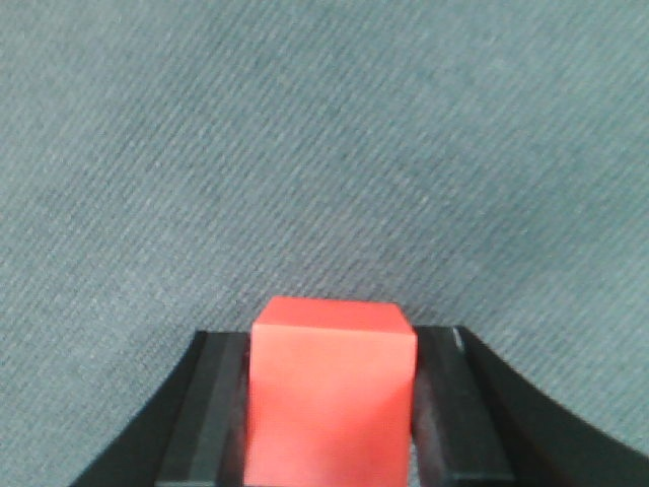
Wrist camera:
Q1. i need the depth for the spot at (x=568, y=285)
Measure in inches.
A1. That's 5.5 inches.

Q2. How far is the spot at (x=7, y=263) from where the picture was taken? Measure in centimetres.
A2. About 15.0 centimetres from the camera.

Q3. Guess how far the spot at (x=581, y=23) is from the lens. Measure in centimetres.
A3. Somewhere near 13.5 centimetres.

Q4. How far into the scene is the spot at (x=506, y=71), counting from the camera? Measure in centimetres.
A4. 13.7 centimetres, roughly.

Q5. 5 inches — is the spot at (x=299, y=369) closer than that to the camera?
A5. yes

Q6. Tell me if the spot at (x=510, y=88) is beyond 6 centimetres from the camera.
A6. yes

